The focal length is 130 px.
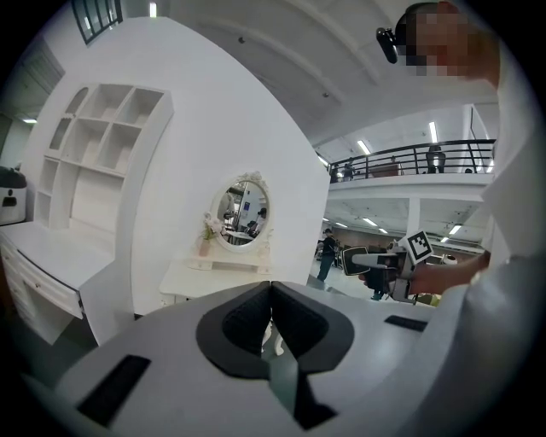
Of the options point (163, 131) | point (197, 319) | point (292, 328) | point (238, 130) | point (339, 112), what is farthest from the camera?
point (339, 112)

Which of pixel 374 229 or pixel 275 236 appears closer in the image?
pixel 275 236

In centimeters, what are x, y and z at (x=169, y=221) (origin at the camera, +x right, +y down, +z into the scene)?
(-76.5, 1.8, 82.2)

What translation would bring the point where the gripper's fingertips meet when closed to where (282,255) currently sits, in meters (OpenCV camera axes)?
(0.112, 0.335, 1.224)

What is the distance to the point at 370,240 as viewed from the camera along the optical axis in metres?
5.530

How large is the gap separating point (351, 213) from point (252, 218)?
500.9 centimetres

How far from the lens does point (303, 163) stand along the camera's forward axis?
4.585ft

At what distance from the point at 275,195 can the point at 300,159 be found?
560 millimetres

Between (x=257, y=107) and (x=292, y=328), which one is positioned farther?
(x=257, y=107)

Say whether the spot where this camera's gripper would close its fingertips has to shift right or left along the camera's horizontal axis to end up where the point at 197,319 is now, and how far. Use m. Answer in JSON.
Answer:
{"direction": "left", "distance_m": 0.045}

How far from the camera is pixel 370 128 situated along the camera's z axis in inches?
124.47

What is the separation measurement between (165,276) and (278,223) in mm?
1004

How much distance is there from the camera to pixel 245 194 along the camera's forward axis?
109.2 cm

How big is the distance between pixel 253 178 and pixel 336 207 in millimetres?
4528

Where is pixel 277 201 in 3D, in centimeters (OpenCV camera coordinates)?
(6.0, -16.8, 124.7)

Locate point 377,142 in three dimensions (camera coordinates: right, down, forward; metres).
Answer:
(3.854, -2.805, 3.500)

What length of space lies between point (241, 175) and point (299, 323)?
107.2 cm

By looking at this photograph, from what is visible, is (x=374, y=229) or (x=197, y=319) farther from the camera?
(x=374, y=229)

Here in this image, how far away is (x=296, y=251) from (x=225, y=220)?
0.854m

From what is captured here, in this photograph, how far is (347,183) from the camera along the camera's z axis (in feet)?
10.659

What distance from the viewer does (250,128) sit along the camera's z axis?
1052 millimetres

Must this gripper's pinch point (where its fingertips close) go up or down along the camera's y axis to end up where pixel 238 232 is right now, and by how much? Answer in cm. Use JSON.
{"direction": "down", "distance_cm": 6.4}

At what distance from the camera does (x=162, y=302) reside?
0.504 metres

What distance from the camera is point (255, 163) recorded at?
43.61 inches

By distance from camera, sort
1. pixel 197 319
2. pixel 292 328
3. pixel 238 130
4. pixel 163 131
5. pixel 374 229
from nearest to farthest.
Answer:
pixel 197 319 < pixel 292 328 < pixel 163 131 < pixel 238 130 < pixel 374 229

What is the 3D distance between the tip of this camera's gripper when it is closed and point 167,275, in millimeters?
848

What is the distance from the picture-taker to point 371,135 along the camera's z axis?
11.122 ft
